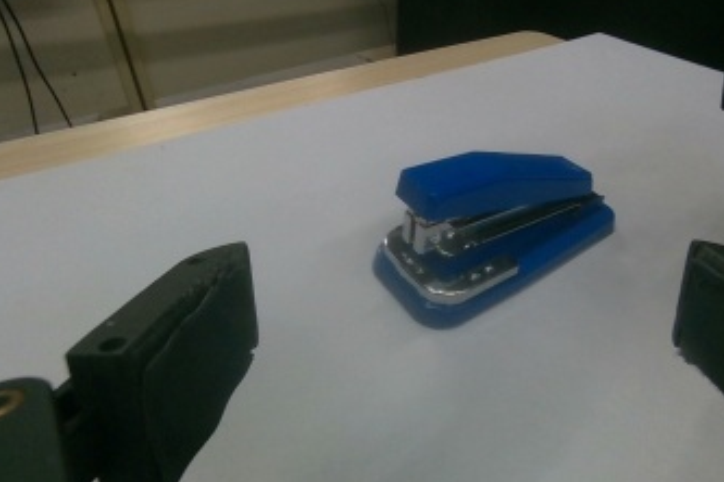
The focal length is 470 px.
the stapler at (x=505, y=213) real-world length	117mm.
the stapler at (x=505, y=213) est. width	70mm.
